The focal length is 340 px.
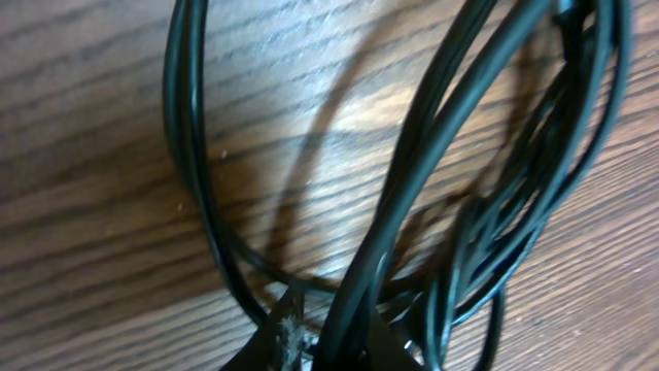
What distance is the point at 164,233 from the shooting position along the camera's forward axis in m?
0.093

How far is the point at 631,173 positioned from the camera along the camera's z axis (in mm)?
144

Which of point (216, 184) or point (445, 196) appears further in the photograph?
point (445, 196)

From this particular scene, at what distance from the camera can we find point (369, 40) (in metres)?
0.099

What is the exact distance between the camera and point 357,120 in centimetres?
10.3

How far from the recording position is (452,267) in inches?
4.52

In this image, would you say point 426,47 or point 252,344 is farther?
point 426,47

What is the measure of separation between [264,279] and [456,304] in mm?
70

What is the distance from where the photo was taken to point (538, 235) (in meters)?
0.128

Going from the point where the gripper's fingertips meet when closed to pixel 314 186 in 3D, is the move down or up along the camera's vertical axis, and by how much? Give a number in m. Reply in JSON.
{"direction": "up", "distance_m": 0.034}

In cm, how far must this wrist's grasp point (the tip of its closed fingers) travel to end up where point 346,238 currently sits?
2.3

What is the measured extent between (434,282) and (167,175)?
92 millimetres

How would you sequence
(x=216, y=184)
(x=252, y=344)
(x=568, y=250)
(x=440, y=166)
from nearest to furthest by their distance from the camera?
(x=252, y=344) → (x=216, y=184) → (x=440, y=166) → (x=568, y=250)

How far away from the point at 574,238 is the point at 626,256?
37 millimetres

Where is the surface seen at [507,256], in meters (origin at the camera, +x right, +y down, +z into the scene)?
(0.066, 0.026, 0.124)

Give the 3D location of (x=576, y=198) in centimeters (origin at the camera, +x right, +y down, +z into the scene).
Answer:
(10.2, 0.5, 13.7)

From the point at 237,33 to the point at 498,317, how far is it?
5.44 inches

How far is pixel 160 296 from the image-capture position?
0.316 feet

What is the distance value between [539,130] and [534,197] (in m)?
0.025

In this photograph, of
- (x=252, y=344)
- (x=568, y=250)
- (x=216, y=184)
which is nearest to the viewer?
(x=252, y=344)

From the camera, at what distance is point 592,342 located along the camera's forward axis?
0.160 meters

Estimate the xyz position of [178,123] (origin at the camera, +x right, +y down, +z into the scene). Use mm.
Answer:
(-40, -17, 88)

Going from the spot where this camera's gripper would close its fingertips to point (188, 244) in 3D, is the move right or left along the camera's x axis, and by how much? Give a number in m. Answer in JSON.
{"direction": "left", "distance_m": 0.040}

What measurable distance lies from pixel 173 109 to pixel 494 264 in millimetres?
119

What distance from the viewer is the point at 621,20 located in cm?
12.0

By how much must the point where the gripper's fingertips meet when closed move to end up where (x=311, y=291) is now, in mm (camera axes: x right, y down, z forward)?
(-5, 1, 15)

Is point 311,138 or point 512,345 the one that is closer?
point 311,138
